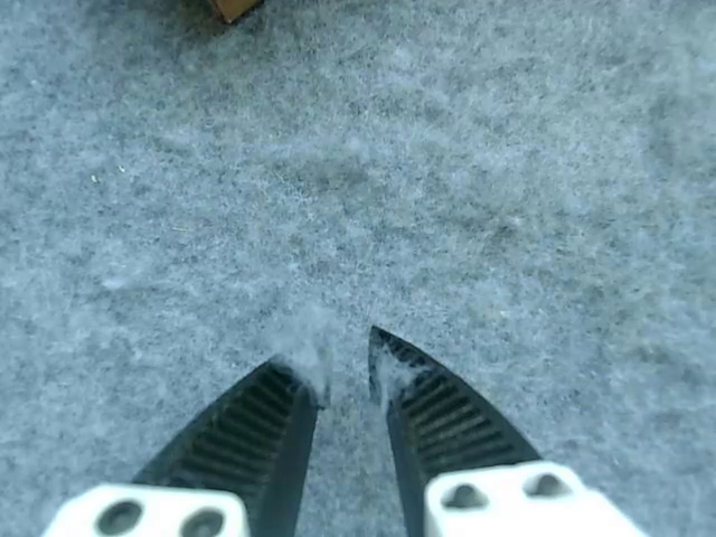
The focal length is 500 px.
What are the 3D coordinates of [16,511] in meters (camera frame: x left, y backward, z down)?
(0.096, -0.140, 0.069)

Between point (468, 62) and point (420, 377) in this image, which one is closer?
point (420, 377)

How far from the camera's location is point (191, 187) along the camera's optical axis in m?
0.14

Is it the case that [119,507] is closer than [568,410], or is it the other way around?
[119,507]

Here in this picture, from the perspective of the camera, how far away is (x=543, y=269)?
133 millimetres

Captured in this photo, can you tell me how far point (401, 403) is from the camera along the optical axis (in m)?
0.10

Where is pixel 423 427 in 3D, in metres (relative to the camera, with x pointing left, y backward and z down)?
(-0.012, -0.093, 0.029)

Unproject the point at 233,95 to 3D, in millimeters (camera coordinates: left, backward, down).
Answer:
(35, -145, -49)

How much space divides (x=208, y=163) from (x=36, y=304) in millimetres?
64

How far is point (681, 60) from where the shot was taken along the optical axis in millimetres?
134

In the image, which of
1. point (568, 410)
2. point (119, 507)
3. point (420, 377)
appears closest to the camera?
point (119, 507)

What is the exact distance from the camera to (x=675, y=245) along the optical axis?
0.13 m

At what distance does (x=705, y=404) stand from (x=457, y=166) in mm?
87

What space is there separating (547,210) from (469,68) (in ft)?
0.15

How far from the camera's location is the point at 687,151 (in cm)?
13.2

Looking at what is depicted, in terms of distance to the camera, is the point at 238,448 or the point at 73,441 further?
the point at 73,441

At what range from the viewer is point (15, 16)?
0.15m

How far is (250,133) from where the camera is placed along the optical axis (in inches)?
5.64

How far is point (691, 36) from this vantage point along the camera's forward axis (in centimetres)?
13.4

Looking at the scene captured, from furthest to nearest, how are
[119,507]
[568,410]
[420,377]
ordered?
[568,410]
[420,377]
[119,507]

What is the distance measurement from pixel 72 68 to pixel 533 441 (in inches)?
6.59

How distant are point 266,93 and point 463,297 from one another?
79 millimetres
